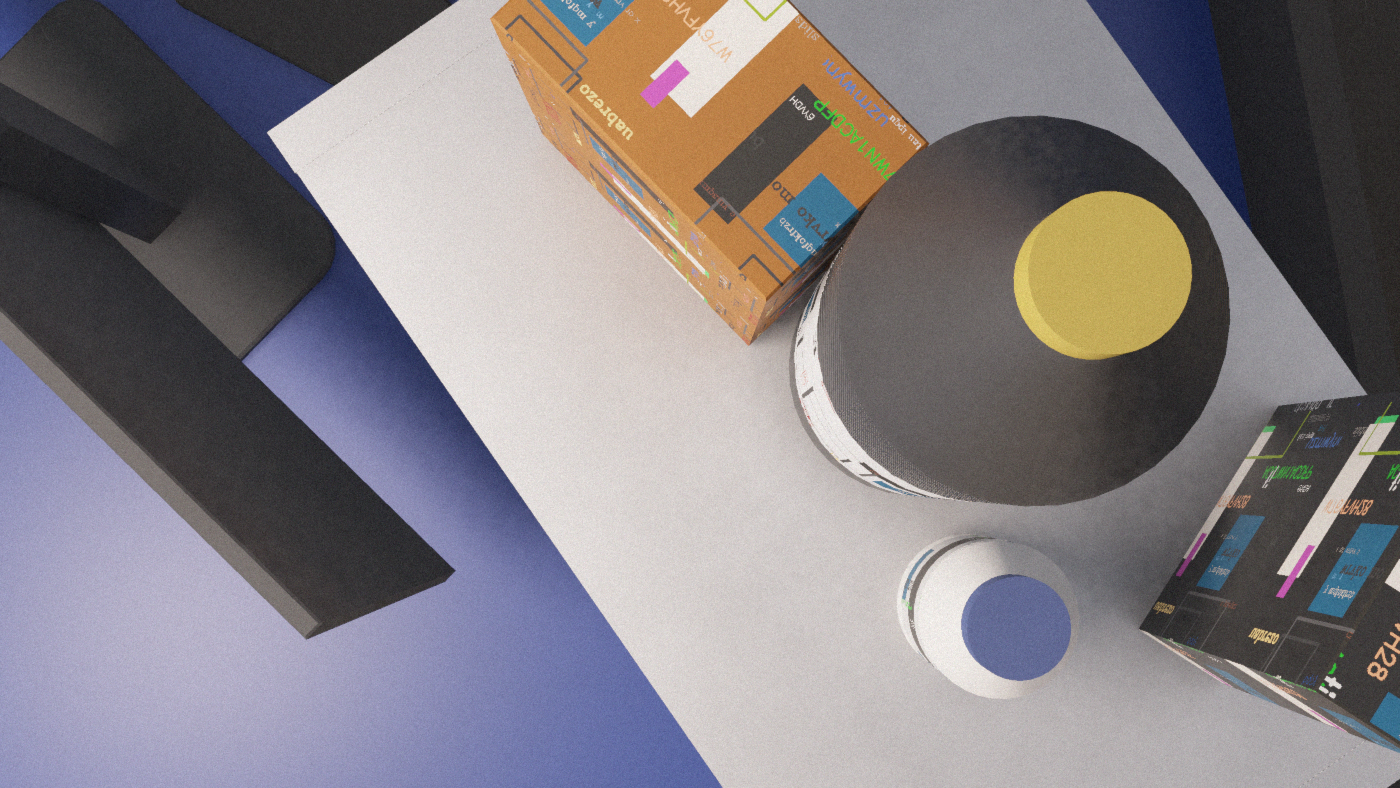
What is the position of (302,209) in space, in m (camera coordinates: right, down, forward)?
(-0.226, -0.105, 1.084)

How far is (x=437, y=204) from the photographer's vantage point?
0.661 m

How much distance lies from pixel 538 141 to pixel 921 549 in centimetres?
19.4

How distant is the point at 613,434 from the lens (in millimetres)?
658

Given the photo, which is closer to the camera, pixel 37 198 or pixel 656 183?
pixel 656 183

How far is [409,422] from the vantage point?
1089 millimetres

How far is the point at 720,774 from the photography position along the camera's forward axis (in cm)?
65.3

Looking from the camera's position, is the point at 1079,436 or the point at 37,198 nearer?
the point at 1079,436

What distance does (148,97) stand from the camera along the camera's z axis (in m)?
1.087

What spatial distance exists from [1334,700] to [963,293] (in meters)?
0.163

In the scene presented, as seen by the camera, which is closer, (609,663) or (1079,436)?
(1079,436)

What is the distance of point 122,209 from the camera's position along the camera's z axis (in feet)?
3.291

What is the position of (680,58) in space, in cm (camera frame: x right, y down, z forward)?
(-0.5, -8.7, 49.4)

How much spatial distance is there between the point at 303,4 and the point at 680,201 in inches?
26.08

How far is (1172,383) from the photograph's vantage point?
0.400 metres

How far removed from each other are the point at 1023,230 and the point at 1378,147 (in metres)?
1.571

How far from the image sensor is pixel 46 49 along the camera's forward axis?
1.088 metres
